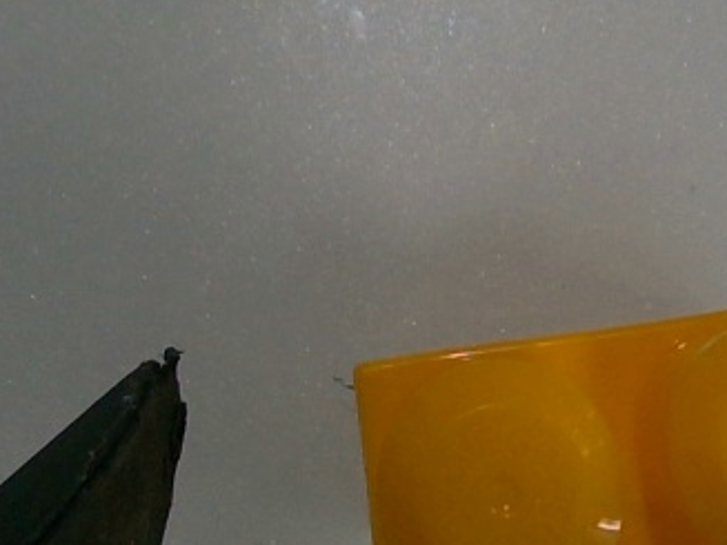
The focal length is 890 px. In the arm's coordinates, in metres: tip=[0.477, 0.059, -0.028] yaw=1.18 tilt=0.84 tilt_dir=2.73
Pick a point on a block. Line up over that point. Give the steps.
Block: pixel (628, 459)
Going straight down, the gripper lands at: (516, 346)
Error right in the image ≈ 0.013 m
Error up in the image ≈ -0.012 m
Image right, in the arm's axes = (cos(yaw), sin(yaw)) = (cos(1.18), sin(1.18)) = (0.381, 0.925)
Image up, in the arm's axes = (-sin(yaw), cos(yaw)) = (-0.925, 0.381)
Move = error right · image right + error up · image up = 0.013 · (0.381, 0.925) + (-0.012) · (-0.925, 0.381) = (0.016, 0.007) m
Target = tip + move = (0.477, 0.059) + (0.016, 0.007) = (0.493, 0.066) m
Distance to move = √(0.016² + 0.007²) = 0.017 m
Lined up to begin with (within 0.02 m)? 0.017 < 0.02, so yes
